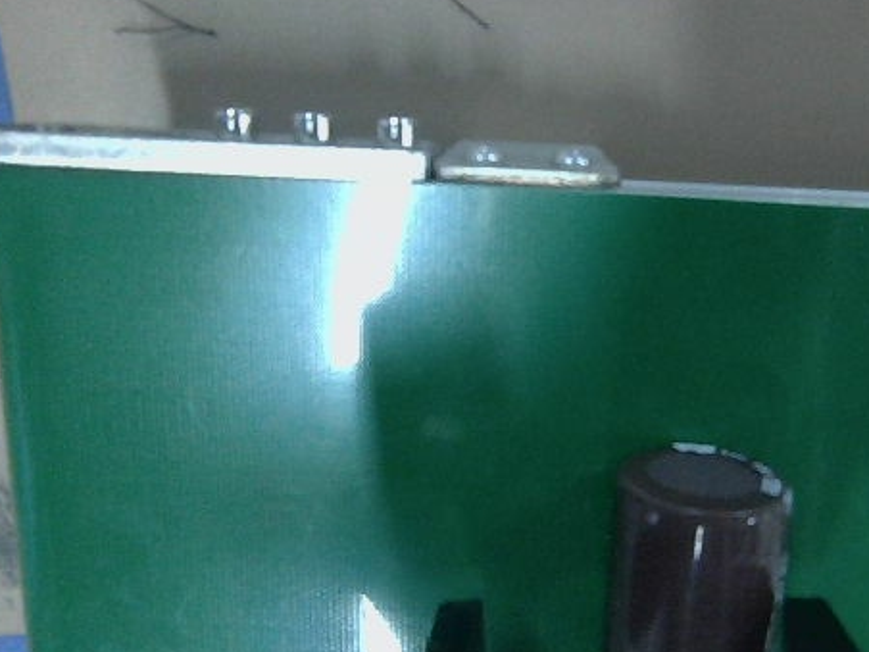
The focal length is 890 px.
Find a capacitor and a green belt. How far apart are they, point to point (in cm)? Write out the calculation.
Capacitor: at (695, 618), depth: about 14.5 cm
Green belt: at (191, 404), depth: about 16.2 cm
Difference across the image: about 9.5 cm
Depth difference = 16.2 - 14.5 = 1.7 cm
Straight-line distance = sqrt(difference across the image^2 + depth difference^2) = sqrt(9.5^2 + 1.7^2) = 9.7 cm
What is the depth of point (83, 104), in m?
0.216
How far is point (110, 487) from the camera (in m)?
0.165
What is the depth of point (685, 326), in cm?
16.2
